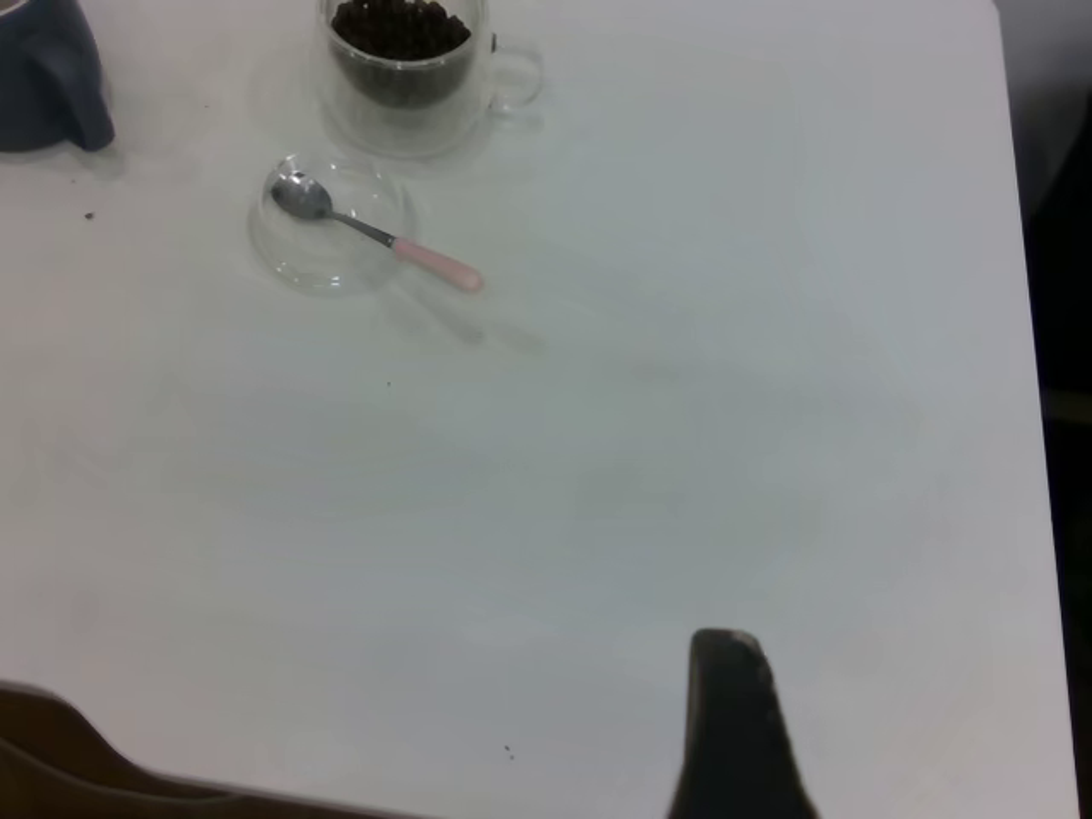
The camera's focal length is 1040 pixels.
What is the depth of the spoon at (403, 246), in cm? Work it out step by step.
True size ≈ 12.9 cm
Edge pixels: (274, 183), (482, 286)
Size in the image = √((482 − 274)² + (286 − 183)²) = 232 px
Depth = focal length × true size / size in the image = 1040 × 12.9 / 232 = 57.8 cm
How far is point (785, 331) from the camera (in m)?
0.559
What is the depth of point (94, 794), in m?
0.430
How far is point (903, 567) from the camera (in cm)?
50.2
